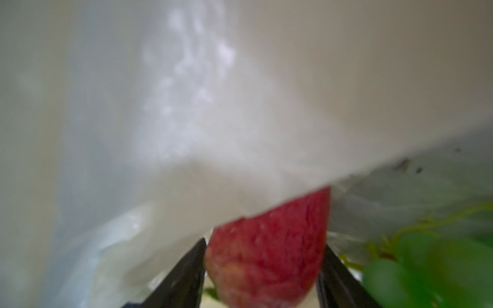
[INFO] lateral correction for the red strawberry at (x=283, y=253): right
